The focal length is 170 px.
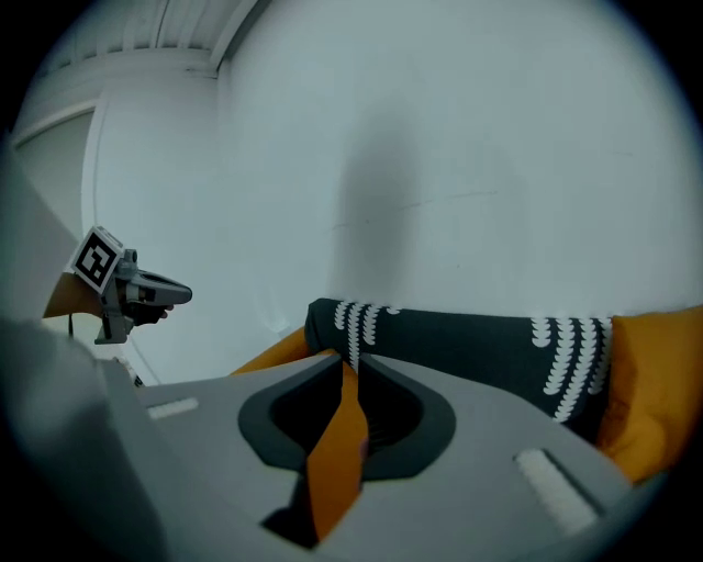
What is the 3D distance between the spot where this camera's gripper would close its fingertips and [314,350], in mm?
605

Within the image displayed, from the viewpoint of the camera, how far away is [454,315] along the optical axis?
379 millimetres

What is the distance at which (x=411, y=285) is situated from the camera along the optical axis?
0.448 m

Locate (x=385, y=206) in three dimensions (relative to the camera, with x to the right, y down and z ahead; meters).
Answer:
(0.085, -0.184, 0.420)

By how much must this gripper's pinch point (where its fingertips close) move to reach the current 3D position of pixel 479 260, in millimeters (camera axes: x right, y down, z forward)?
(292, -87, 215)

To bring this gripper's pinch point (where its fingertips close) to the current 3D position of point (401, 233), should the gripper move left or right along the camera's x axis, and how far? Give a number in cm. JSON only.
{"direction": "right", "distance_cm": 13.3}

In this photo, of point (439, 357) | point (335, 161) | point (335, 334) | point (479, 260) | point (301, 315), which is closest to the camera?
point (479, 260)

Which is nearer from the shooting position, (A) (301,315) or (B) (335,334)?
(B) (335,334)

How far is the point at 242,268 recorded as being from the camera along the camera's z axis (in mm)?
1025

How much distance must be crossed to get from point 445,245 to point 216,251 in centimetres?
122.8

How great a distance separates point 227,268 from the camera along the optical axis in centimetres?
95.3

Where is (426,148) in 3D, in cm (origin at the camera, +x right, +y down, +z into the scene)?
(16.6, -28.7, 30.3)

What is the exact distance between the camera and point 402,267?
44.7cm

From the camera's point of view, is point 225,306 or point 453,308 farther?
point 225,306

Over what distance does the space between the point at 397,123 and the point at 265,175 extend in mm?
661

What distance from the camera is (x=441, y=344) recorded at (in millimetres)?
372

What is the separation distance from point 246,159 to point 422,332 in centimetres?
118.0

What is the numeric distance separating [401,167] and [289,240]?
56.6 centimetres

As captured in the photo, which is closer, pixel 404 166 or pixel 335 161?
pixel 404 166

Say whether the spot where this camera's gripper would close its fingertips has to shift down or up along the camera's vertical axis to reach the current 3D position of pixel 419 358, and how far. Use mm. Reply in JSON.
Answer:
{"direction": "down", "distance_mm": 173}

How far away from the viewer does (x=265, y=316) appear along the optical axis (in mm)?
1125

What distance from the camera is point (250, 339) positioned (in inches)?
41.17

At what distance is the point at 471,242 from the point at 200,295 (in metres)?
1.329

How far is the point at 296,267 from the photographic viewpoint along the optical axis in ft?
2.505

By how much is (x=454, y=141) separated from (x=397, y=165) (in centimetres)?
14.4

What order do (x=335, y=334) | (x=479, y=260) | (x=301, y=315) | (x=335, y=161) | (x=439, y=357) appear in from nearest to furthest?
(x=479, y=260) → (x=439, y=357) → (x=335, y=161) → (x=335, y=334) → (x=301, y=315)

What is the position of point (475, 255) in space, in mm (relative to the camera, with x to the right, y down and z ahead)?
(275, -46, 325)
